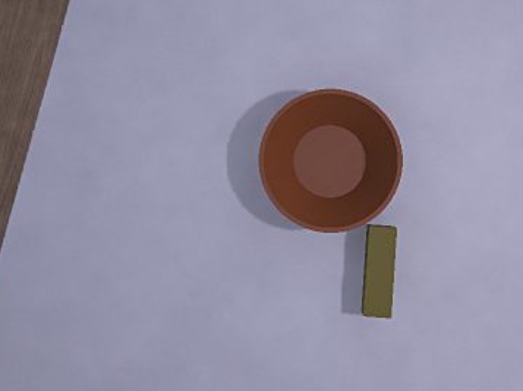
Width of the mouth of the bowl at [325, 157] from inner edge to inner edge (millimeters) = 130
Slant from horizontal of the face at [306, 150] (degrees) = 0
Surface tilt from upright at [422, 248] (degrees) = 90
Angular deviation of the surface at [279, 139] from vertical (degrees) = 39
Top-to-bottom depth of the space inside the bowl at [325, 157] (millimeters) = 34
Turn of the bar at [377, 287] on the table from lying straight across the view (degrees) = 86
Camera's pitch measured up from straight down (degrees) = 6
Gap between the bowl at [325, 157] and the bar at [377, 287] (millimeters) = 12
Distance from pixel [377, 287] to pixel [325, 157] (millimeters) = 139
